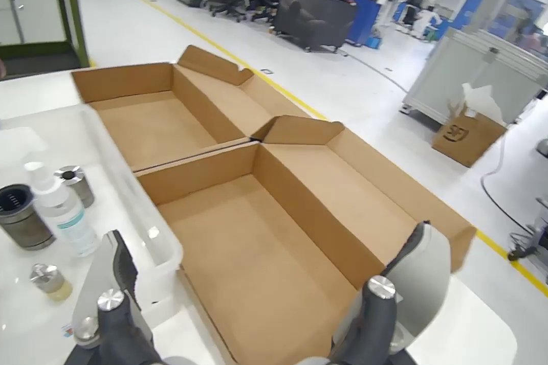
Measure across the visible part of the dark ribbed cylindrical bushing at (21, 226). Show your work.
True size ≈ 8.1 cm
Edges: (2, 187), (33, 250)
Size in pixels = √((33 - 2)² + (250 - 187)²) = 70 px
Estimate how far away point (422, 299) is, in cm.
8.3
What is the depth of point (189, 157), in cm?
36.6
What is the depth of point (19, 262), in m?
0.289
